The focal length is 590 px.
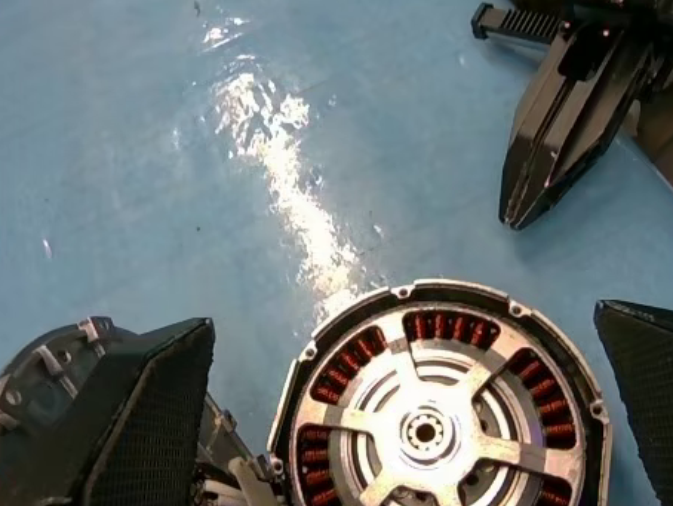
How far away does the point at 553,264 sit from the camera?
0.209 metres

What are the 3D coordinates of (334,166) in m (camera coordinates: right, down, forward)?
(-0.001, -0.036, 0.247)

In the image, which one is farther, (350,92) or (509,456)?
(350,92)

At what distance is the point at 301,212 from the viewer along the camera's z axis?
242 millimetres

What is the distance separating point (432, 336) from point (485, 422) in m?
0.028

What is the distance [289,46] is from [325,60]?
0.021 meters

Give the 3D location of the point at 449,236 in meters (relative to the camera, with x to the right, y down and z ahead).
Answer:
(0.043, -0.006, 0.222)

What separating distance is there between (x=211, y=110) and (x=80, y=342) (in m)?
0.166

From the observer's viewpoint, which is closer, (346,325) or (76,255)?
(346,325)

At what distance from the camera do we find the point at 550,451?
14.7cm

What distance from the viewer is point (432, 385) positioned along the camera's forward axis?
0.526 feet

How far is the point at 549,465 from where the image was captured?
0.476 ft

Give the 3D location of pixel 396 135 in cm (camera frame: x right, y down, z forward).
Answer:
(2.5, -4.9, 24.5)

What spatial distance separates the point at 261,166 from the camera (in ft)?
0.839

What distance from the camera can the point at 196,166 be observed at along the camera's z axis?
0.866 ft

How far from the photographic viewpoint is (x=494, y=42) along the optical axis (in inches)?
9.73

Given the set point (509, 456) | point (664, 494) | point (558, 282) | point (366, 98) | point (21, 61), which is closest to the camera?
point (664, 494)

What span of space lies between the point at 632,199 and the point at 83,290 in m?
0.224

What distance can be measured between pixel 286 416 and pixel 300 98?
0.494ft

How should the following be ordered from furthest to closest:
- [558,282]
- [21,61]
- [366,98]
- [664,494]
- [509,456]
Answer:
[21,61] > [366,98] > [558,282] > [509,456] > [664,494]

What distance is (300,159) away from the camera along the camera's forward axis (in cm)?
25.2

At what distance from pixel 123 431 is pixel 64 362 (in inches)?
2.78

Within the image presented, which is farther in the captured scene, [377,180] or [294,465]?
[377,180]
